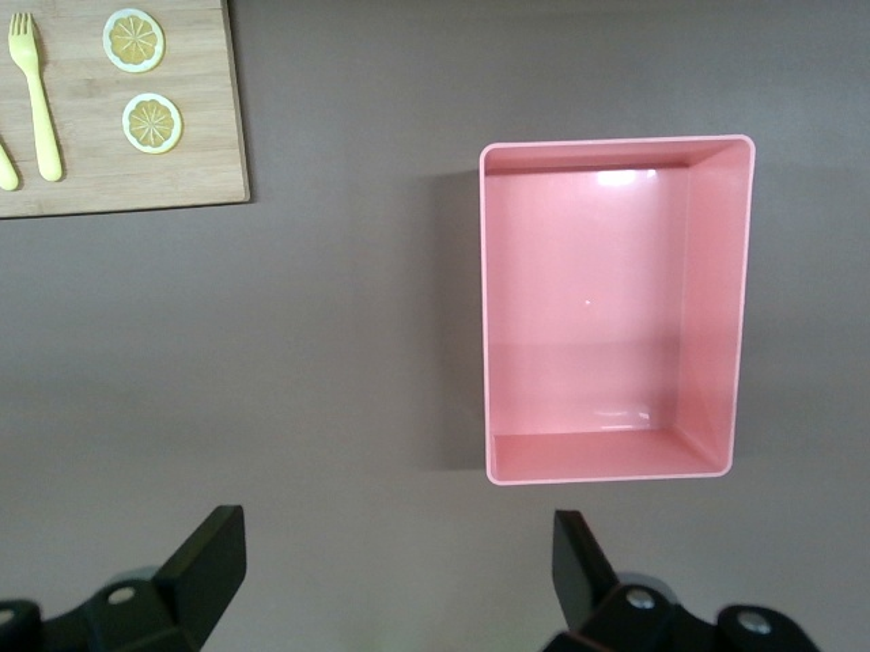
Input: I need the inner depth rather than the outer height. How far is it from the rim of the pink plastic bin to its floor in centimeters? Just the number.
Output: 9.3
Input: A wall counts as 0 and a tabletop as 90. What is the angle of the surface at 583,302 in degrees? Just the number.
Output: 90
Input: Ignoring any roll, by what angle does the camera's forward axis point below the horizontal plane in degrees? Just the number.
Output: 80
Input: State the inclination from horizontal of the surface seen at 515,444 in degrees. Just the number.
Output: 86
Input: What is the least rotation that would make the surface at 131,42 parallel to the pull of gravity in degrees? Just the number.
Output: 90
